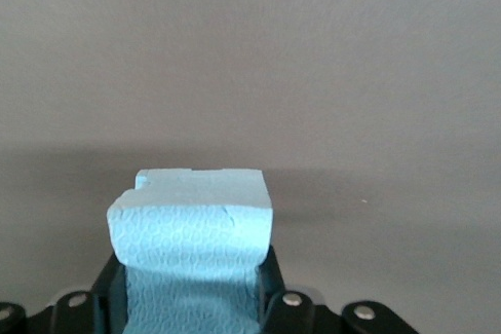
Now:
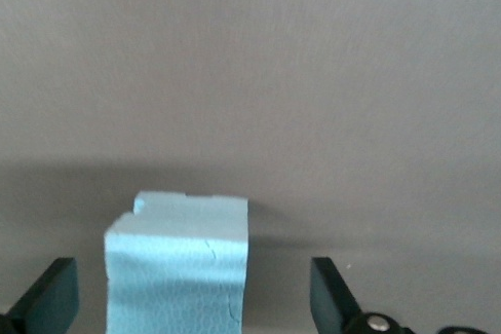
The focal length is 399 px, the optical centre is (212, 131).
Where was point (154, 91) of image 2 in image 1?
[200, 57]
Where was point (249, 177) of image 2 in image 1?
[282, 128]
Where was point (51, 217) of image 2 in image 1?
[114, 165]
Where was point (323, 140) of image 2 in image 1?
[344, 96]
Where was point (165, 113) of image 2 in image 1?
[210, 75]
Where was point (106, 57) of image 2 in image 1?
[159, 28]
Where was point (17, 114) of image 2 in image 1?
[85, 79]
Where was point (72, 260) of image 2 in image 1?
on the gripper
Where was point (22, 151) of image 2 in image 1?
[89, 110]
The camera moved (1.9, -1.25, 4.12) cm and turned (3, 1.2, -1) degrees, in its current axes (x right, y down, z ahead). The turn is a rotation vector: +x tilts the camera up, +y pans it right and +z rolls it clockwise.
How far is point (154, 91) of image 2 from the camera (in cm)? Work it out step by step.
In image 1: (200, 57)
Lens distortion: small
Corrected for the turn = (200, 57) rotated by (-3, -1.2, 1) degrees = (193, 78)
Shift in x = 193 - 154 = 39 px
Pixels from centre = 193 - 212 = -19 px
Depth = (focal length * move right - pixels from centre * move ahead) / shift = (399 * 1.9 - (-19) * 4.12) / 39 = (758.1 - (-78.28)) / 39 = 836.38 / 39 = 21.4 cm
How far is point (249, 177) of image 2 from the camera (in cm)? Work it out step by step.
In image 1: (282, 128)
Lens distortion: small
Corrected for the turn = (282, 128) rotated by (-3, -1.2, 1) degrees = (273, 150)
Shift in y = 150 - 177 = -27 px
Pixels from centre = 150 - 131 = 19 px
Depth = (focal length * move down - pixels from centre * move ahead) / shift = (399 * (-1.25) - 19 * 4.12) / (-27) = (-498.75 - 78.28) / (-27) = -577.03 / (-27) = 21.4 cm
